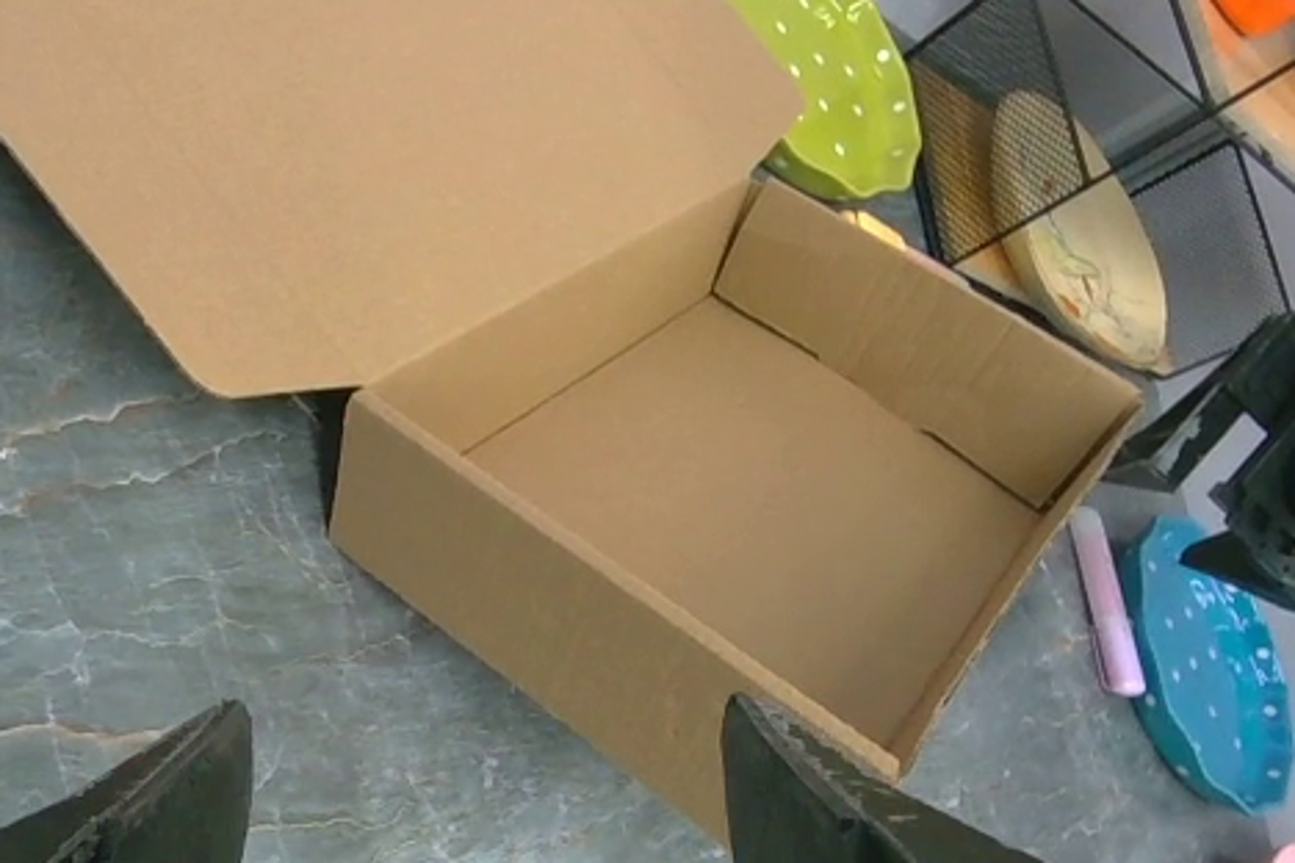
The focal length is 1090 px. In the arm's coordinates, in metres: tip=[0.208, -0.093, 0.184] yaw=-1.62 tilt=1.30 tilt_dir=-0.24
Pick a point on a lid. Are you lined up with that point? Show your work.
Lid: at (330, 136)
Going straight down, the gripper lands at: (102, 851)
Gap right in the image ≈ 0.026 m
Gap up in the image ≈ 0.215 m
Image right, in the arm's axes = (cos(yaw), sin(yaw)) = (cos(-1.62), sin(-1.62)) = (-0.049, -0.999)
Image up, in the arm's axes = (-sin(yaw), cos(yaw)) = (0.999, -0.049)
Move = gap right * image right + gap up * image up = 0.026 * (-0.049, -0.999) + 0.215 * (0.999, -0.049) = (0.214, -0.037) m
New position = tip + move = (0.208, -0.093) + (0.214, -0.037) = (0.422, -0.130) m
Length of the move = sqrt(0.214^2 + (-0.037)^2) = 0.217 m
Lined up (within 0.02 m)? 0.217 >= 0.02, so no
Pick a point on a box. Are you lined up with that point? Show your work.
Box: at (693, 449)
Going straight down, the gripper lands at: (102, 851)
Gap right in the image ≈ 0.204 m
Gap up in the image ≈ 0.169 m
Image right, in the arm's axes = (cos(yaw), sin(yaw)) = (cos(-1.62), sin(-1.62)) = (-0.049, -0.999)
Image up, in the arm's axes = (-sin(yaw), cos(yaw)) = (0.999, -0.049)
Move = gap right * image right + gap up * image up = 0.204 * (-0.049, -0.999) + 0.169 * (0.999, -0.049) = (0.159, -0.212) m
New position = tip + move = (0.208, -0.093) + (0.159, -0.212) = (0.367, -0.305) m
Length of the move = sqrt(0.159^2 + (-0.212)^2) = 0.265 m
Lined up (within 0.02 m)? 0.265 >= 0.02, so no
